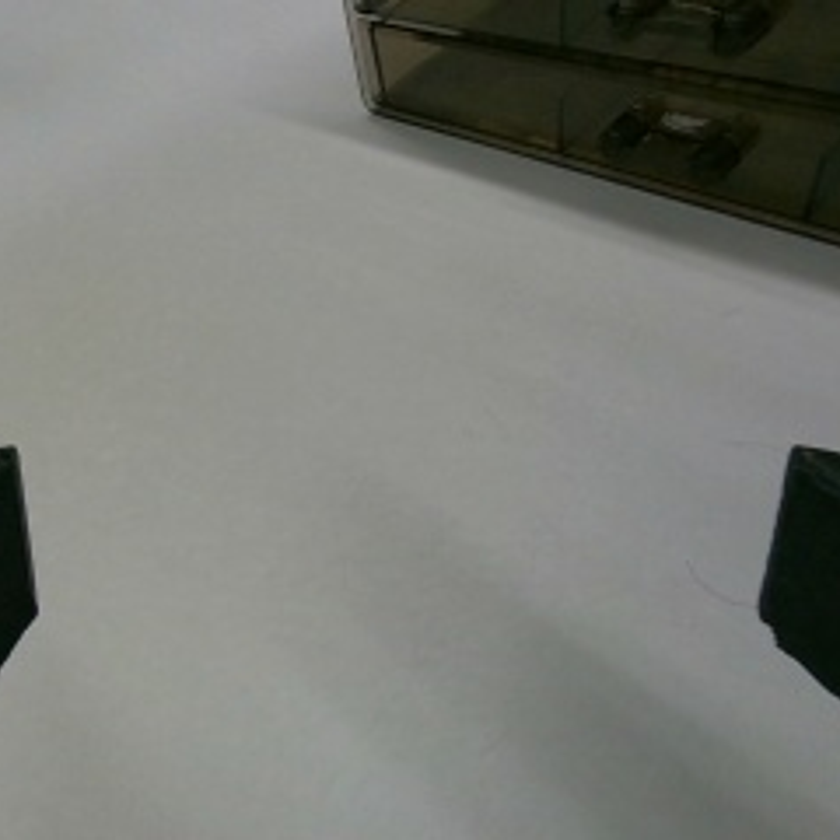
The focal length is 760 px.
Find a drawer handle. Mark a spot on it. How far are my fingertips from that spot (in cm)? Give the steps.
Where the fingertips would meet: at (384, 463), depth ≈ 11.2 cm
Drawer handle: at (719, 138), depth ≈ 19.1 cm
Forward = object depth - fingertip depth = 19.1 - 11.2 = 7.9 cm
Right of the fingertips ≈ 9.1 cm
Down from the fingertips ≈ -7.8 cm
Distance = sqrt(forward^2 + right^2 + down^2) = sqrt(7.9^2 + 9.1^2 + (-7.8)^2) = 14.4 cm
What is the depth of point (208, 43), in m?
0.354
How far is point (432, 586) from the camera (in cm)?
15.8
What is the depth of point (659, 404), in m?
0.172
